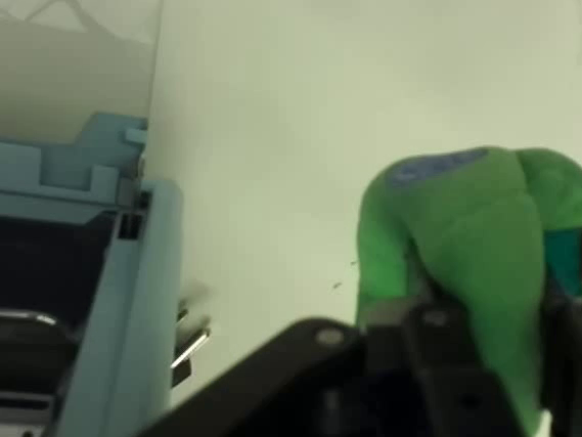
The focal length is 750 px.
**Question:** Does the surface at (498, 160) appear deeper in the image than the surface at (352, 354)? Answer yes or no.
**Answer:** Yes.

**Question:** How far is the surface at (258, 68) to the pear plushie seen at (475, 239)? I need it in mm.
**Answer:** Around 144 mm.

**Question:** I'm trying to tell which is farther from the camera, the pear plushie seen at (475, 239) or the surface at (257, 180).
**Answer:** The surface at (257, 180).

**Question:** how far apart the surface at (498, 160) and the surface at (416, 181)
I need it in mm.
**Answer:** Around 19 mm.

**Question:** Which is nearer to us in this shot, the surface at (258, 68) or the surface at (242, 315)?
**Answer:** The surface at (258, 68).

